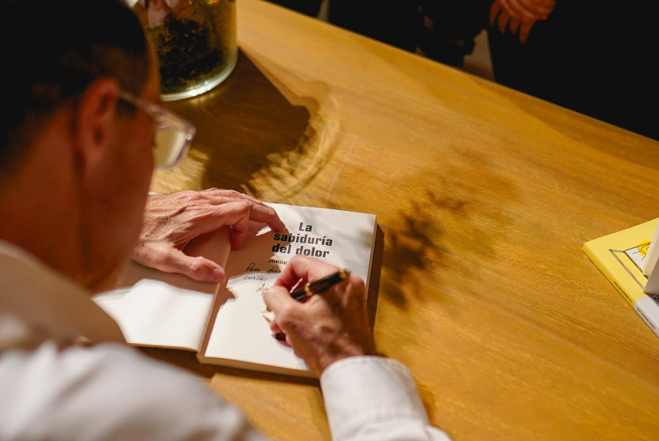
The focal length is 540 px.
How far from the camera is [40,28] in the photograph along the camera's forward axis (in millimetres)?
552

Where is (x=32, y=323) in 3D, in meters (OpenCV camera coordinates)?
(-0.29, 0.10, 0.53)

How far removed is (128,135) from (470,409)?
627 millimetres

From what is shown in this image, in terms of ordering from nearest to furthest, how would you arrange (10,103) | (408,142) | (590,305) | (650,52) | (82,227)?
(10,103), (82,227), (590,305), (408,142), (650,52)

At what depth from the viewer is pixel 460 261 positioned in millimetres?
1017

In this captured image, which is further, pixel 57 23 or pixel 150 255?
pixel 150 255

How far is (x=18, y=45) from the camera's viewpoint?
0.54m

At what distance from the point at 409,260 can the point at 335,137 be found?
376mm

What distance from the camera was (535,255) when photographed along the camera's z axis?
1.03 m

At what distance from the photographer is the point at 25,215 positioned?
0.57 m

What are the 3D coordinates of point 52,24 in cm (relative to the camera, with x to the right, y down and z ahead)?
(-29, -20, 56)

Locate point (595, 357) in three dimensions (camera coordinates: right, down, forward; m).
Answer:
(0.44, 0.22, 0.90)

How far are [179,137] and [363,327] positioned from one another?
0.41 m

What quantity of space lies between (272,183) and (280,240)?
169mm

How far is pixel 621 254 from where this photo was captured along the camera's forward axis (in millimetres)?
1018

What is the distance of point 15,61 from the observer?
54 centimetres

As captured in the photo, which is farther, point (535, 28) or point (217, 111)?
point (535, 28)

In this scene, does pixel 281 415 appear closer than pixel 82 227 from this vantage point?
No

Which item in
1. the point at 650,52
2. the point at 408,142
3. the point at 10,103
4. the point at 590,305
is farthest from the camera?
the point at 650,52

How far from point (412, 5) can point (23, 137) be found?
6.05 ft

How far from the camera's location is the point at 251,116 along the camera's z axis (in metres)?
1.29

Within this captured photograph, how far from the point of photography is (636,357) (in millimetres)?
899

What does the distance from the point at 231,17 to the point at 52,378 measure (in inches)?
40.3
